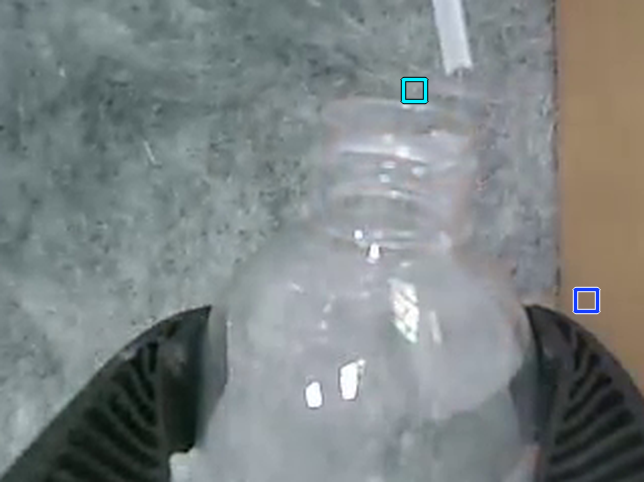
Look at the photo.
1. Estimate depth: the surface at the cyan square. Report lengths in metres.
0.189 m.
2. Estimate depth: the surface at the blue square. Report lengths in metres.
0.193 m.
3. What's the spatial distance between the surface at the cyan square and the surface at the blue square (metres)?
0.058 m.
